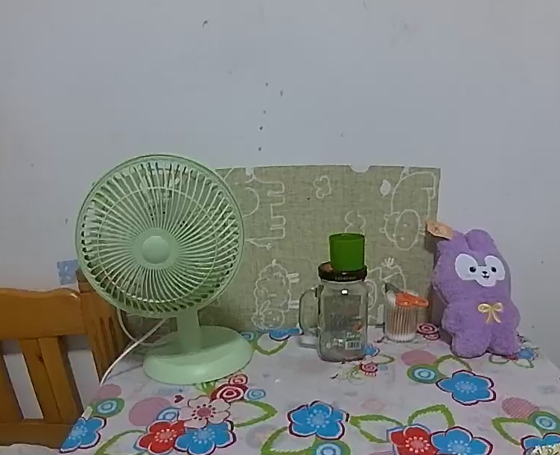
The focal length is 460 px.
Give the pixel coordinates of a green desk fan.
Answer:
(165, 262)

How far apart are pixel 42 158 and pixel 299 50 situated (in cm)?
47.4

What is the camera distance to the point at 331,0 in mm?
701

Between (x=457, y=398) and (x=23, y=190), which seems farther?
(x=23, y=190)

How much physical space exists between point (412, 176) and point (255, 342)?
386 millimetres

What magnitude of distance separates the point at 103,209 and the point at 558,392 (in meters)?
0.653

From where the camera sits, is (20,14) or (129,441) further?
(20,14)

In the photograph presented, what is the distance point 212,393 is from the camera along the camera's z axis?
23.16 inches

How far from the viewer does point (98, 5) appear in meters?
0.695

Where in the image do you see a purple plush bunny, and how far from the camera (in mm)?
(478,299), 662 mm

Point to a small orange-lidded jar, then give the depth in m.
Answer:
(402, 319), 0.714 m

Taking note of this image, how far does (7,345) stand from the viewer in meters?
0.789

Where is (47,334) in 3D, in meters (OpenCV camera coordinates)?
(-0.437, 0.176, 0.762)

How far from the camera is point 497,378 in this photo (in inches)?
22.80

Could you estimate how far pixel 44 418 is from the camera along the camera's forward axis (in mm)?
802

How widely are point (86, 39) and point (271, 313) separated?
1.951 ft

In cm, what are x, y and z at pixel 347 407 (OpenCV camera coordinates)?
(8.4, 22.3, 53.6)

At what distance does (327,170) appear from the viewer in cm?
75.5

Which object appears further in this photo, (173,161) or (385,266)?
(385,266)

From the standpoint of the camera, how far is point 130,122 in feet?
2.414
